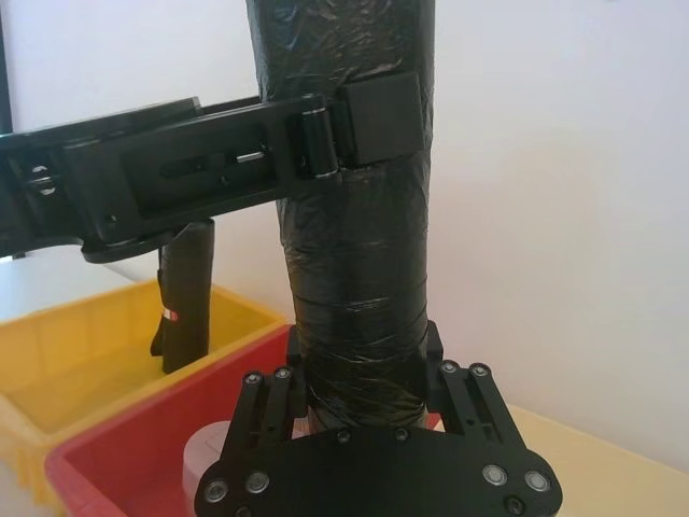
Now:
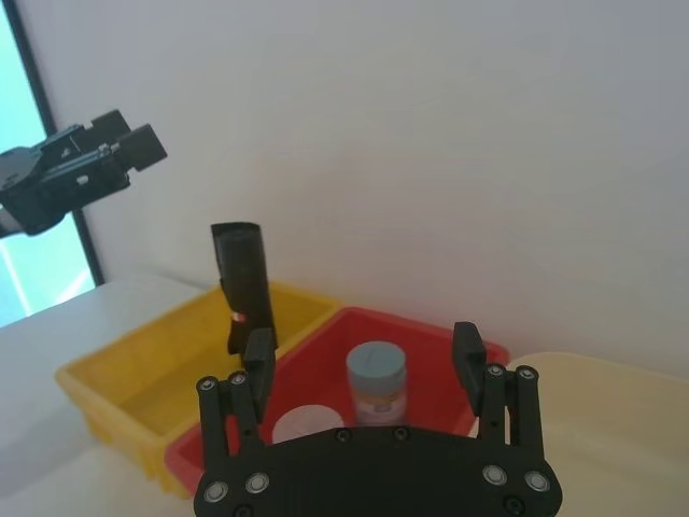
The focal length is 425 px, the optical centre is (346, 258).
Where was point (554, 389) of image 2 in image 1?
hidden
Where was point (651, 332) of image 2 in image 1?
[590, 395]
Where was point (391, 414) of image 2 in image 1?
hidden
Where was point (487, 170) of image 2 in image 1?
[458, 208]
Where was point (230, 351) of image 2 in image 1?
[153, 352]
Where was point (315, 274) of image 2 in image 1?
[262, 285]
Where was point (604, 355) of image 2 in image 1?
[541, 413]
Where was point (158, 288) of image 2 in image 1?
[85, 272]
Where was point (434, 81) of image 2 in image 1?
hidden
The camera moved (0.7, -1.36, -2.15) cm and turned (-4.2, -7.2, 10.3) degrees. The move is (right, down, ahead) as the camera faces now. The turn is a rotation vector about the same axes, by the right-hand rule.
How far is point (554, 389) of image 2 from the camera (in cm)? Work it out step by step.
Same point in image 1: hidden, so can't triangulate
Estimated depth ≈ 35.8 cm
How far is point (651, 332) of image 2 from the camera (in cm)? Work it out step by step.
Same point in image 1: (590, 395)
Lens distortion: small
Corrected for the turn = (590, 395) rotated by (4.2, 7.2, -10.3) degrees = (681, 318)
Disparity in x = 681 - 651 = 30 px
Pixels from centre = 681 - 346 = 335 px
Depth = (focal length · move right - pixels from centre · move ahead) / disparity = (425 · 0.7 - 335 · (-2.15)) / 30 = (297.5 - (-720.25)) / 30 = 1017.75 / 30 = 33.9 cm
